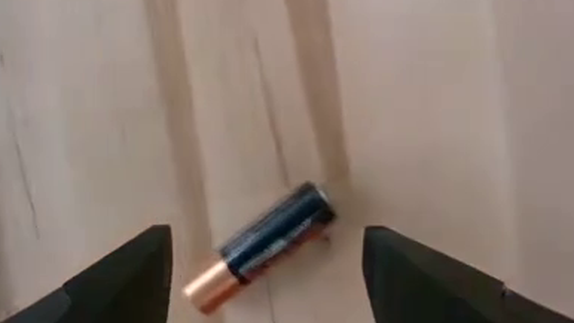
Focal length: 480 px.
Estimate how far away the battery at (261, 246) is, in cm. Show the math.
Physical size: about 5.2 cm
Endpoints: (191, 300), (326, 198)
Apparent size = sqrt((326 - 191)^2 + (300 - 198)^2) = 169 px
Distance = focal length * physical size / apparent size = 480 * 5.2 / 169 = 14.8 cm
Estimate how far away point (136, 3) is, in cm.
14.7
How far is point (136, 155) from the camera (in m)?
0.153
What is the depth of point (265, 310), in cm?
15.2
